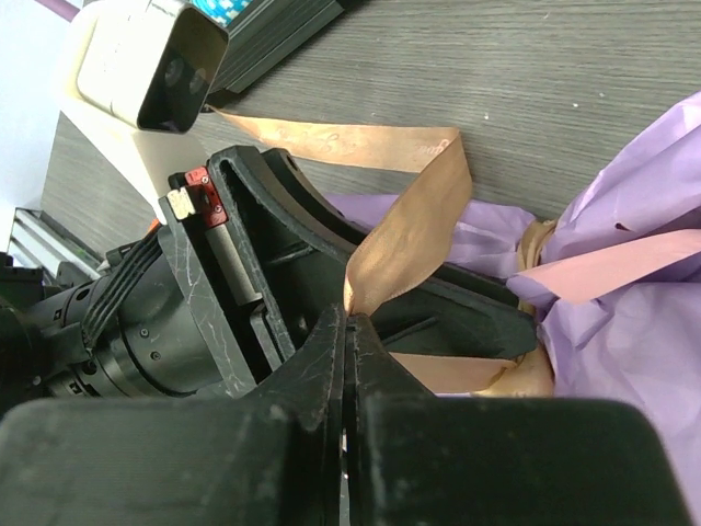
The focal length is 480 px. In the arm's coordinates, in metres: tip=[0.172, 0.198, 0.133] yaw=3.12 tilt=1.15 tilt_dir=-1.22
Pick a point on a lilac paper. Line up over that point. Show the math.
Lilac paper: at (697, 347)
Where the gripper would land: (385, 319)
Offset right in the image ≈ 0.084 m
Offset up in the image ≈ -0.010 m
Image right, in the arm's axes = (cos(yaw), sin(yaw)) = (cos(3.12), sin(3.12)) = (-1.000, 0.022)
Image up, in the arm's axes = (-sin(yaw), cos(yaw)) = (-0.022, -1.000)
Move = offset right * image right + offset up * image up = 0.084 * (-1.000, 0.022) + (-0.010) * (-0.022, -1.000) = (-0.084, 0.012) m
Target = tip + move = (0.172, 0.198) + (-0.084, 0.012) = (0.088, 0.210) m
Length of the move = sqrt((-0.084)^2 + 0.012^2) = 0.085 m
Lined up before moving (within 0.02 m)? 0.085 >= 0.02, so no
